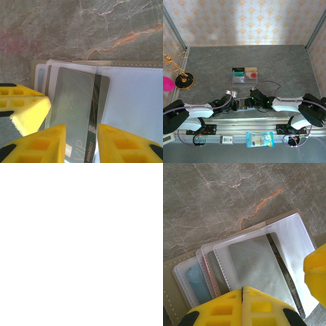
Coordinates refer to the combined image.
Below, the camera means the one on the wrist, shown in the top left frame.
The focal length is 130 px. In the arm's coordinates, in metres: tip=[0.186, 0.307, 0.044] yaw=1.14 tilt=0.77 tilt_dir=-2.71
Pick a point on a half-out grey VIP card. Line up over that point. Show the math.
Half-out grey VIP card: pixel (73, 91)
Where the gripper would land: (96, 123)
Gap right in the picture ≈ -0.022 m
Gap up in the picture ≈ 0.025 m
Picture right, in the arm's axes = (cos(yaw), sin(yaw)) = (cos(1.14), sin(1.14)) = (0.418, 0.909)
Picture up, in the arm's axes = (-sin(yaw), cos(yaw)) = (-0.909, 0.418)
Move = gap right * picture right + gap up * picture up = -0.022 * (0.418, 0.909) + 0.025 * (-0.909, 0.418) = (-0.032, -0.010) m
New position = tip + move = (0.186, 0.307) + (-0.032, -0.010) = (0.154, 0.297) m
Distance to move = sqrt((-0.032)^2 + (-0.010)^2) = 0.034 m
Lined up already (within 0.02 m)? 0.034 >= 0.02, so no
